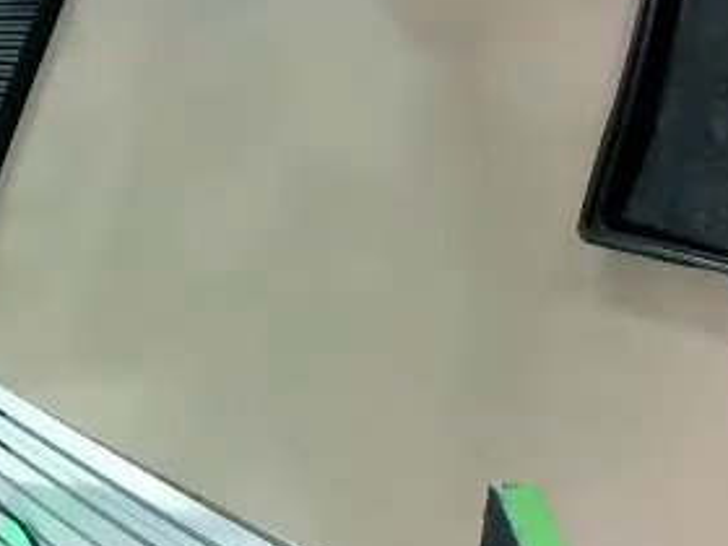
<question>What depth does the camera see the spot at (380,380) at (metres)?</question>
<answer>0.533 metres</answer>
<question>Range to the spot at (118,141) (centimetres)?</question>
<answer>72.1 centimetres</answer>
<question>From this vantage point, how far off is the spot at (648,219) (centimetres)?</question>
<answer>46.1 centimetres</answer>
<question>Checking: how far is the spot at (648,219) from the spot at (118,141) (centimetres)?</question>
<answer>43.4 centimetres</answer>
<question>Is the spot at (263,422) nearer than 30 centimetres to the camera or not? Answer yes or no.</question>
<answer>no</answer>
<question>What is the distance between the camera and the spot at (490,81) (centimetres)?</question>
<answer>54.3 centimetres</answer>
